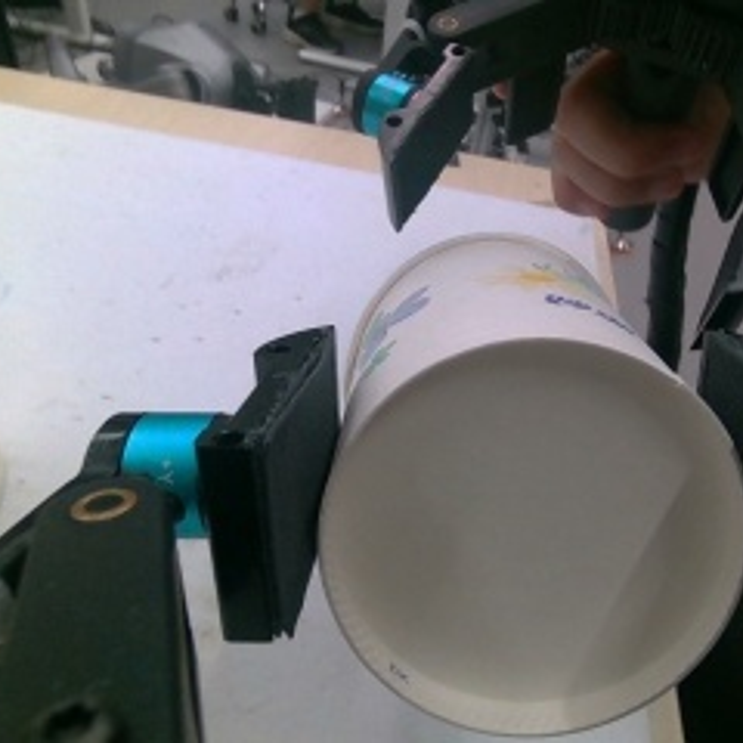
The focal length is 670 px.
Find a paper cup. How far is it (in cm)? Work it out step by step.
Location: (537, 512)
Edges: (351, 643), (661, 366)
Size in pixels = √((661 − 351)² + (643 − 366)²) = 416 px
Physical size ≈ 5.2 cm
Depth = focal length × physical size / size in pixels = 670 × 5.2 / 416 = 8.4 cm
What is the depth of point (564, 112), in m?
0.21
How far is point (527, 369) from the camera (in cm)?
7.8
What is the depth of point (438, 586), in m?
0.08
